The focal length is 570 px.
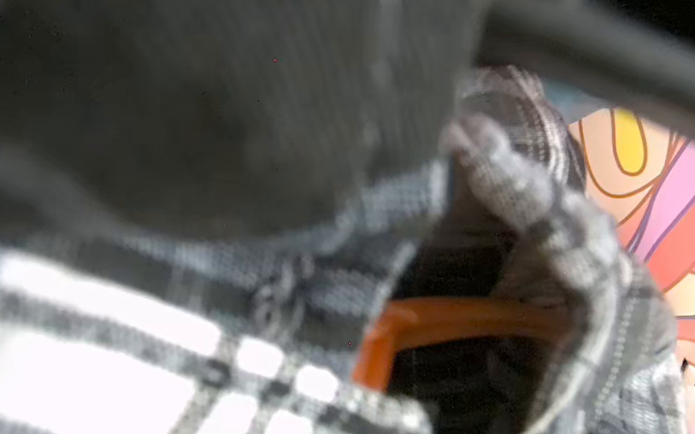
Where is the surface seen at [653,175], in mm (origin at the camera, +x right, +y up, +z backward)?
(324, 35, -637)

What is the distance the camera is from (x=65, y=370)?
0.053 metres

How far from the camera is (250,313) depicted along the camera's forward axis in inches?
2.48

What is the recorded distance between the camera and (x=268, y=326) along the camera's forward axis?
64mm

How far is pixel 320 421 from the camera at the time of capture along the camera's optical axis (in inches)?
2.55

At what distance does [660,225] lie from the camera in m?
0.643

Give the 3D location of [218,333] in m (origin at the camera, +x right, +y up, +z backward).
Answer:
(-0.014, -0.012, -0.060)

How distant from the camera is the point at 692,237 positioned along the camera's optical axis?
628 mm

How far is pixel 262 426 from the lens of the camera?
0.197 feet

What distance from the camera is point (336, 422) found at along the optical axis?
0.066 m

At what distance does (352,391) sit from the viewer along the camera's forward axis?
0.223ft

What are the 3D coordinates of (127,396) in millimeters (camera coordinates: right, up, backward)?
(-22, -17, -54)
